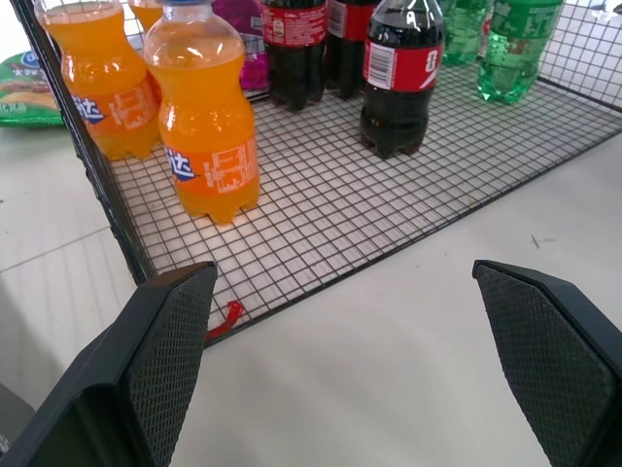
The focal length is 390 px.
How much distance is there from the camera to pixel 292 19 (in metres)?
0.341

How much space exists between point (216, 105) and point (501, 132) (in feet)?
0.908

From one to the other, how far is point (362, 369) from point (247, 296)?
0.259ft

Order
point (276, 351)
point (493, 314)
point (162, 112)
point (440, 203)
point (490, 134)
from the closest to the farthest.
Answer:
point (493, 314) → point (276, 351) → point (162, 112) → point (440, 203) → point (490, 134)

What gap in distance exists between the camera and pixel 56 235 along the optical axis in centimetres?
26.9

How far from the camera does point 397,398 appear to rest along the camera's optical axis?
182mm

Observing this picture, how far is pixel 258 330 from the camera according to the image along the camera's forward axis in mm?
209

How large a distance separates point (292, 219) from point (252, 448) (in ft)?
0.497

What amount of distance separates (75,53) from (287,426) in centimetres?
29.3

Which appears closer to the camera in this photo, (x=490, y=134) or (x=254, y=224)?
(x=254, y=224)

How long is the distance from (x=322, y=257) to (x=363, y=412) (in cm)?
10.0

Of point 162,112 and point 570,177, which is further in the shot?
point 570,177

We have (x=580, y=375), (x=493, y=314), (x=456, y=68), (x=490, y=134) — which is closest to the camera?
(x=580, y=375)

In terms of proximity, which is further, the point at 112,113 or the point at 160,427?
the point at 112,113

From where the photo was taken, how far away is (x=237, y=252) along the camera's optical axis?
251 millimetres

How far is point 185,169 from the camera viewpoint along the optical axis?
252mm

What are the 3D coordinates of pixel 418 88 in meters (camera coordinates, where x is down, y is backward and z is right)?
(-0.116, -0.299, 0.087)

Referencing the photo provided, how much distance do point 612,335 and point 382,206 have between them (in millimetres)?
223

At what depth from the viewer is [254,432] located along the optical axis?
6.71 inches

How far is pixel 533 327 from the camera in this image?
0.256 feet

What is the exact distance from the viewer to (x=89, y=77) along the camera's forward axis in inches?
11.13

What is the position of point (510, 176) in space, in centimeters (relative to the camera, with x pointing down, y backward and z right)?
(-4.8, -31.1, 16.8)

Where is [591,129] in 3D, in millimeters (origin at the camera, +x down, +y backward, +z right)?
(-103, -367, 279)
